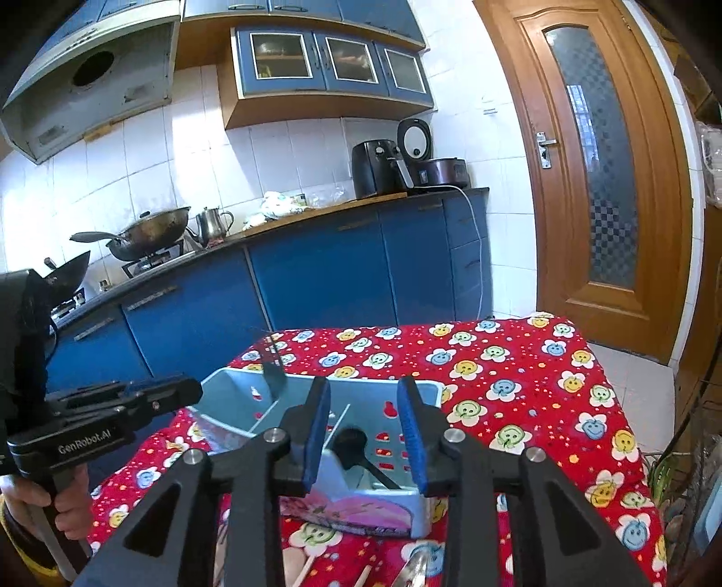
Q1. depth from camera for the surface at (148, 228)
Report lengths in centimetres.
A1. 61 cm.

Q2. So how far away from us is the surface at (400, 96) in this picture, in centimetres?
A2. 109 cm.

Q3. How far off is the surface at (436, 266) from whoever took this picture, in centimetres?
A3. 115 cm.

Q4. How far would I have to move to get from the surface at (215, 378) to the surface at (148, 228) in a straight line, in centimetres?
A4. 70 cm.

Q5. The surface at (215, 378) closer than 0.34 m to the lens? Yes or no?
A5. Yes.

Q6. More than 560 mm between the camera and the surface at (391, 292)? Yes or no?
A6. Yes.

